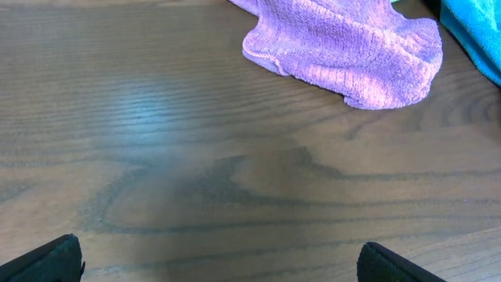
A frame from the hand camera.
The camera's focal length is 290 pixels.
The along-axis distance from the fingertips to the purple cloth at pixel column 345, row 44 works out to 193 mm.
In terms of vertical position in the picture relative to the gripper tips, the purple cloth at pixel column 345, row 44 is further up.
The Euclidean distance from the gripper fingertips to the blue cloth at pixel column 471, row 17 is 387 mm.
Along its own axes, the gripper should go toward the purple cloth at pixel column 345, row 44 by 109 mm to the right and 58 mm up.
